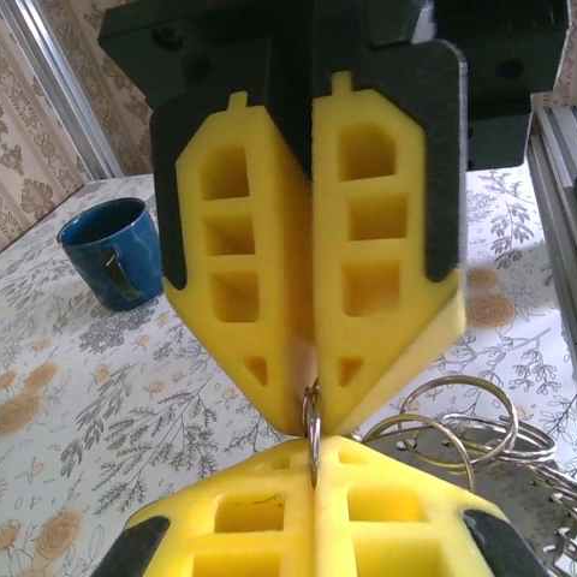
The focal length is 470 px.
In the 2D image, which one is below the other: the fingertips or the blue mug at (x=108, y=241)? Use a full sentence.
In the 2D image, the fingertips are below the blue mug at (x=108, y=241).
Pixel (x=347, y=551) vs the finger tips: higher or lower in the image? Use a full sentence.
Pixel (x=347, y=551) is lower in the image.
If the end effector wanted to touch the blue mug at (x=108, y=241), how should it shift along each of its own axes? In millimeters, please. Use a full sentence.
The hand-frame displacement from the fingertips to the blue mug at (x=108, y=241) is 182 mm to the left, 73 mm down and 327 mm forward.
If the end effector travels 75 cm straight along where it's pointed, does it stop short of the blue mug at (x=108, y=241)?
no
